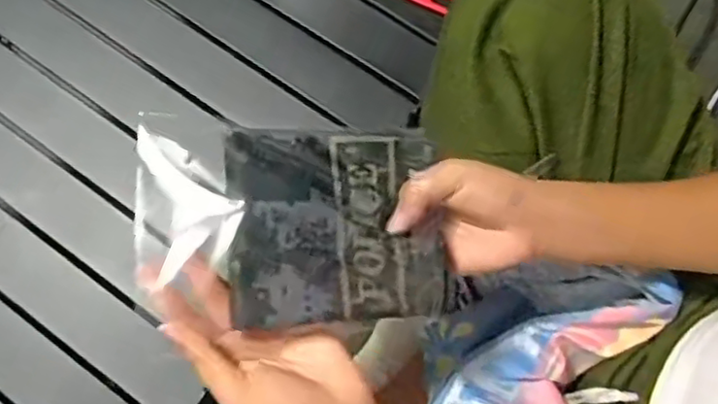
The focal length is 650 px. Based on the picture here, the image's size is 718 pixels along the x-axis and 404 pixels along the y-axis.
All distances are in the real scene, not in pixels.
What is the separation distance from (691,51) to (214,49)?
0.459 meters

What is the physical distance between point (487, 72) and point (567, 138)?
7.8cm

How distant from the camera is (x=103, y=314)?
54.7 centimetres

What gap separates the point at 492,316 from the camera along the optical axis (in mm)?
517

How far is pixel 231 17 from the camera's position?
62.3 cm

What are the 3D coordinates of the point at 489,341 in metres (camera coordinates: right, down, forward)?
(0.100, 0.106, 0.497)

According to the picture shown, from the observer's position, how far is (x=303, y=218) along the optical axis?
0.385 m

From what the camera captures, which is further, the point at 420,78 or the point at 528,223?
the point at 420,78

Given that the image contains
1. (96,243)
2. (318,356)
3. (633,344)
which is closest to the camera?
(318,356)

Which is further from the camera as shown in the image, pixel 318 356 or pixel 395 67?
pixel 395 67

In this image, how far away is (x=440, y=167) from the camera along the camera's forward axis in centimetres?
39.1

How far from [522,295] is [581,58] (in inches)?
7.36

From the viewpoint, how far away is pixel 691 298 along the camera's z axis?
0.478 meters

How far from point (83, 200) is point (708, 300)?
1.648 ft

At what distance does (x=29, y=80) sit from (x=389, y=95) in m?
0.332

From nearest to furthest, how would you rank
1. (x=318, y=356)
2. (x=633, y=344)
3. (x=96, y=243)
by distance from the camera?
(x=318, y=356) → (x=633, y=344) → (x=96, y=243)

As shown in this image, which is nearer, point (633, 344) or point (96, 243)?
point (633, 344)

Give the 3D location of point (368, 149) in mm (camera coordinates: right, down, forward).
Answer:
(6, -32, 397)

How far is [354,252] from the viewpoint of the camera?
15.29 inches

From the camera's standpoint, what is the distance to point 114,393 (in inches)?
20.82

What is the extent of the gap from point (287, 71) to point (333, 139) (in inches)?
9.11

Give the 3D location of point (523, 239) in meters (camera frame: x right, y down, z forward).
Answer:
(0.101, 0.023, 0.399)

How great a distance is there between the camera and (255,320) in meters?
0.370
